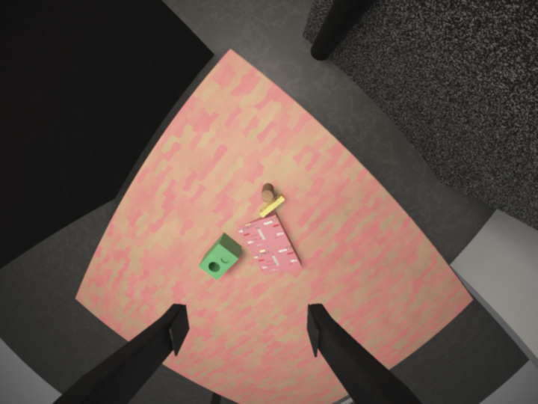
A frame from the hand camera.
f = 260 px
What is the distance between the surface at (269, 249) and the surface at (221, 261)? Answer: 110 millimeters
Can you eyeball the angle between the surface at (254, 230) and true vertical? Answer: 73°
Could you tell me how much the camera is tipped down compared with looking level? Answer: 73°
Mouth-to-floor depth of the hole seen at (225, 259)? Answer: 6 millimeters
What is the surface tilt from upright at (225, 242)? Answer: 0°
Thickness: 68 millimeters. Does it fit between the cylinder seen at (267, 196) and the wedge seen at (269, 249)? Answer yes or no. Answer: no
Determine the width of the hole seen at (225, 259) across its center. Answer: 18 millimeters
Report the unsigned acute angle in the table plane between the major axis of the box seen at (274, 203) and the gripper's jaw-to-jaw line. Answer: 40°
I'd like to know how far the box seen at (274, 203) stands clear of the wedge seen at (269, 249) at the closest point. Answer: 6 millimeters
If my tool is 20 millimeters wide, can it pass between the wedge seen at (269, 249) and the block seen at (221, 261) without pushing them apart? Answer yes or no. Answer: no
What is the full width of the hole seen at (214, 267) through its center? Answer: 26 millimeters
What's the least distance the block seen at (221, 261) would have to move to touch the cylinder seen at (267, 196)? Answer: 130 millimeters
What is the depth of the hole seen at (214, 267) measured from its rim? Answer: 35 millimeters
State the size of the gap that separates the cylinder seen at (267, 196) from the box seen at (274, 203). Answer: 13 millimeters
